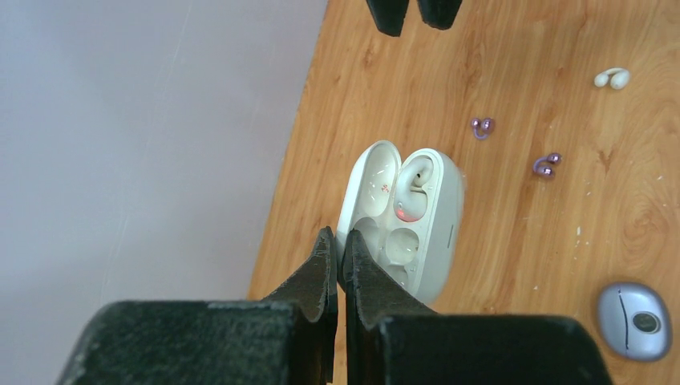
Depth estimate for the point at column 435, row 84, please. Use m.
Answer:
0.483 metres
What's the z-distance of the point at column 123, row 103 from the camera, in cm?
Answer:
46.5 centimetres
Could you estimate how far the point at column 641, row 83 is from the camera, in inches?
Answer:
13.1 inches
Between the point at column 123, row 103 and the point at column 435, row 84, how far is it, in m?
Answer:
0.428 metres
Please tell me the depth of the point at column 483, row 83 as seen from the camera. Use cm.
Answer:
43.7 centimetres
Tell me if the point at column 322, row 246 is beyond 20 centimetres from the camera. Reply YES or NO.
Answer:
NO
